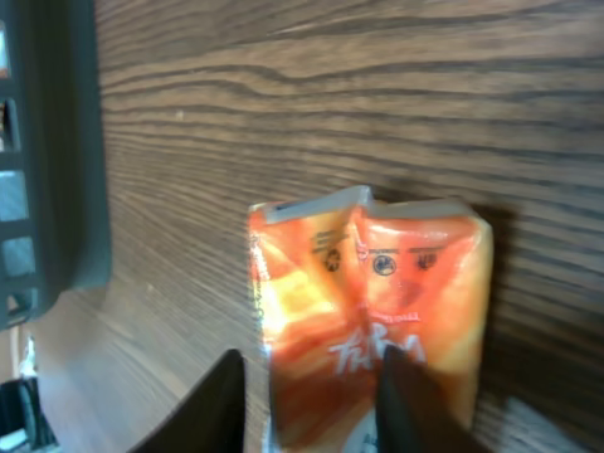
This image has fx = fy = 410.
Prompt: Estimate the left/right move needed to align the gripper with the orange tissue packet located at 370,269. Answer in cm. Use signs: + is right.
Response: 1.3

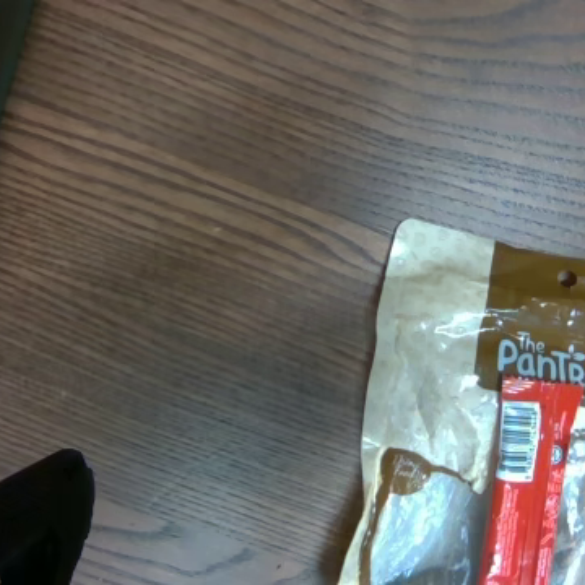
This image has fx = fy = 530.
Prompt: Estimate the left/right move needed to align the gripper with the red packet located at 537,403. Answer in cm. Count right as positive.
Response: 7.1

